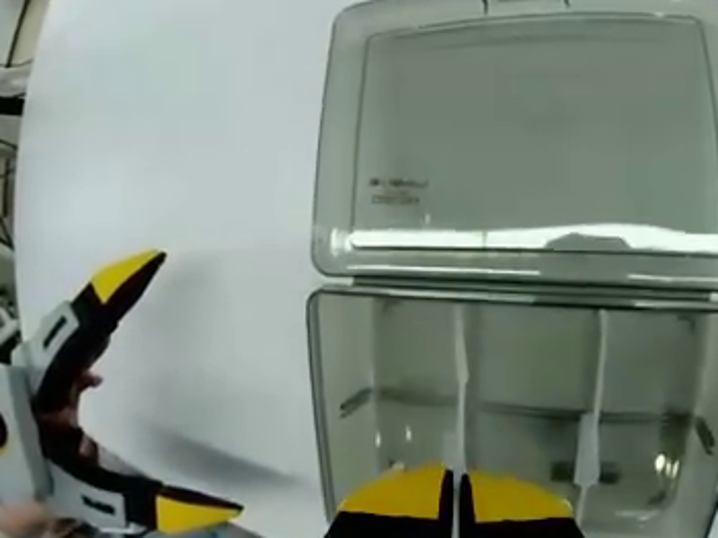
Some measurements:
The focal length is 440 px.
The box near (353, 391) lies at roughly one hundred ninety-six millimetres from the camera.
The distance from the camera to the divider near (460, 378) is one hundred eighty-eight millimetres.
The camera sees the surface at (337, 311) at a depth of one hundred seventy-six millimetres.
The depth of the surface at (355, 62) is one hundred seventy-three millimetres.
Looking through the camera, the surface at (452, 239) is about one hundred fifty-six millimetres away.
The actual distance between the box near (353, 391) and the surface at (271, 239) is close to ninety-four millimetres.
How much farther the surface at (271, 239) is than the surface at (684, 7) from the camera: one hundred thirty-two millimetres.
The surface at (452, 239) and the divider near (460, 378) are sixty-nine millimetres apart.
